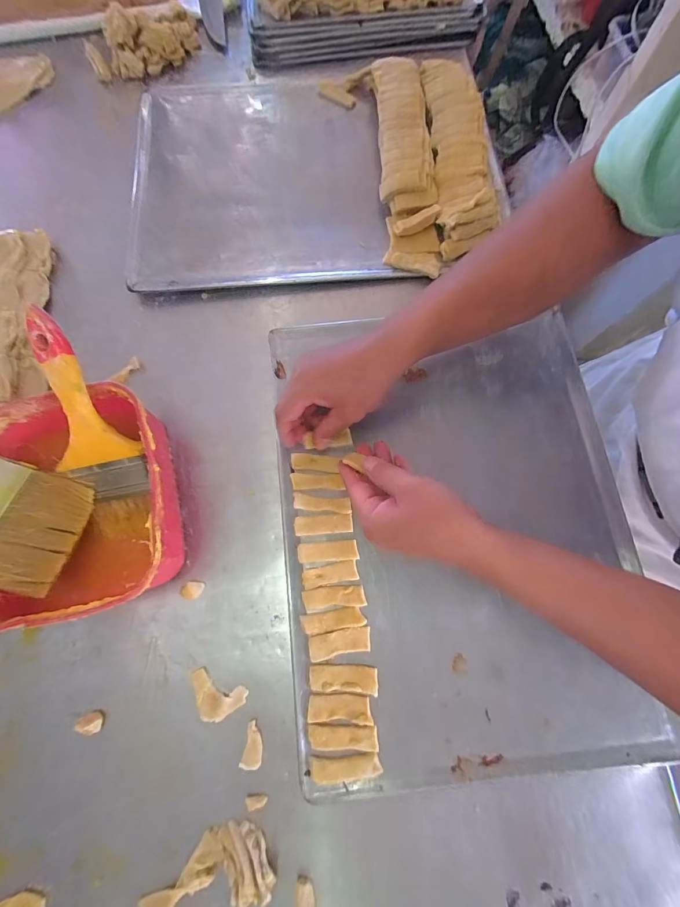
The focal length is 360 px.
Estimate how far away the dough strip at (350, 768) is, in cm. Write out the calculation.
Opposite edges: (309, 772), (382, 768)
Physical span ≈ 6.1 cm
Span in pixels = sqrt((382 - 309)^2 + (772 - 768)^2) = 73 px
Distance = focal length * physical span / span in pixels = 360 * 6.1 / 73 = 30.1 cm
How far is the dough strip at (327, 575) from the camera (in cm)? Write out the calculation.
Opposite edges: (302, 579), (357, 570)
Physical span ≈ 5.4 cm
Span in pixels = sqrt((357 - 302)^2 + (579 - 570)^2) = 56 px
Distance = focal length * physical span / span in pixels = 360 * 5.4 / 56 = 34.7 cm
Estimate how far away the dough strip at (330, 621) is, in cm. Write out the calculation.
Opposite edges: (302, 627), (363, 615)
Physical span ≈ 5.8 cm
Span in pixels = sqrt((363 - 302)^2 + (627 - 615)^2) = 62 px
Distance = focal length * physical span / span in pixels = 360 * 5.8 / 62 = 33.7 cm
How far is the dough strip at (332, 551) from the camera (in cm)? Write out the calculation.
Opposite edges: (297, 554), (358, 549)
Physical span ≈ 5.9 cm
Span in pixels = sqrt((358 - 297)^2 + (554 - 549)^2) = 61 px
Distance = focal length * physical span / span in pixels = 360 * 5.9 / 61 = 34.8 cm
